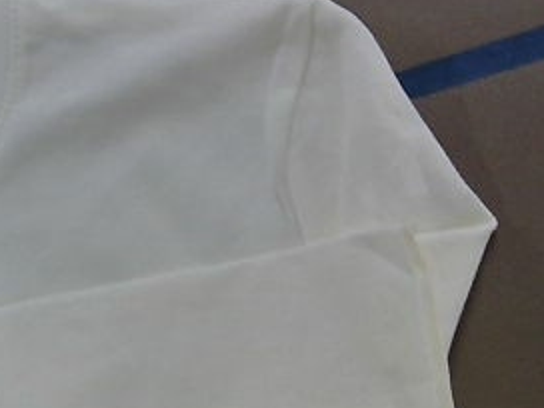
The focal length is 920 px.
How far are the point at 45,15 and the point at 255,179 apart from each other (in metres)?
0.096

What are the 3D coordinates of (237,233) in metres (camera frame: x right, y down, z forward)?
(-0.011, 0.009, 0.299)

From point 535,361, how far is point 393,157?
75 mm

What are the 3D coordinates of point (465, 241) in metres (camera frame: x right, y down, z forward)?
(0.059, 0.011, 0.282)

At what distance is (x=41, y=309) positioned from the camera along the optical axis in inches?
12.29

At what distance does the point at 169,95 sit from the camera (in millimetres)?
310

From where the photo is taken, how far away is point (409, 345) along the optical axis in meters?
0.271

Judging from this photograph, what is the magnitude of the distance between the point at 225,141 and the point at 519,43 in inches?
3.86

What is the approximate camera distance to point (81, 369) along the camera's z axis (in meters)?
0.305

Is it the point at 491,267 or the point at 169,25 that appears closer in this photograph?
the point at 491,267

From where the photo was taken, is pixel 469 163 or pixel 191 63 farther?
pixel 191 63

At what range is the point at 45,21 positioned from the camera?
323 millimetres

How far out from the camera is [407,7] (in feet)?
0.976

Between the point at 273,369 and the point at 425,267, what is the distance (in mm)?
57

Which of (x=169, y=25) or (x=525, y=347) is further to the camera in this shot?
(x=169, y=25)

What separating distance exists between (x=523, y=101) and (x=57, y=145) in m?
0.155

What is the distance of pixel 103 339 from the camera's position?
0.305m

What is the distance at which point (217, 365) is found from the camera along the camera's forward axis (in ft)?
0.960

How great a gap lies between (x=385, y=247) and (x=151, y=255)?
7.8 cm

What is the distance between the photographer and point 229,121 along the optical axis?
30.4 centimetres

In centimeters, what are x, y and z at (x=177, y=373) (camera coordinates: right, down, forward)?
(-3.0, 5.4, 29.6)
